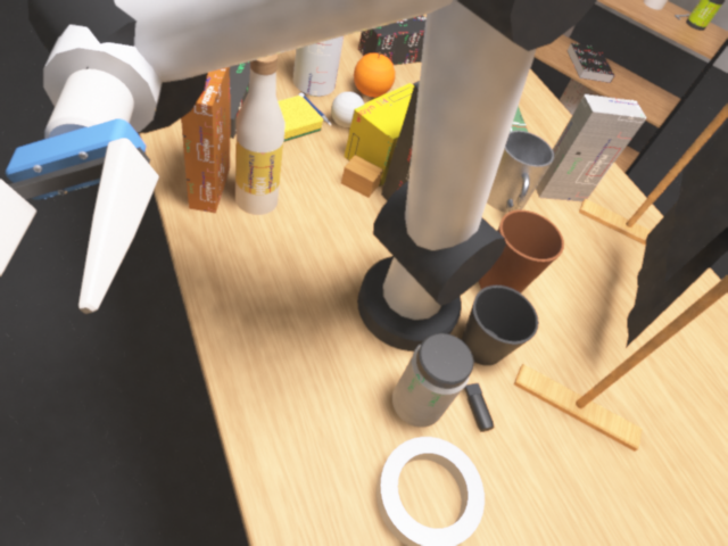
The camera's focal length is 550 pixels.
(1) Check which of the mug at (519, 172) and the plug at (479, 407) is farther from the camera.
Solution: the mug
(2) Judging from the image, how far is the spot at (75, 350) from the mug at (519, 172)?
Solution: 115.0 centimeters
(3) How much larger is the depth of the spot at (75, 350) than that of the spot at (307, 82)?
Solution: 42.9 centimeters
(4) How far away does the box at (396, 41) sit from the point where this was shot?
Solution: 102.0 centimeters
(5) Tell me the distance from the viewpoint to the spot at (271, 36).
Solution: 36.5 centimeters
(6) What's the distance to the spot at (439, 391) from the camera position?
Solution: 54.7 centimeters
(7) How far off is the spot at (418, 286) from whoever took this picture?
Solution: 61.8 centimeters
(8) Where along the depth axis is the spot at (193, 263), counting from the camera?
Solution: 69.9 centimeters
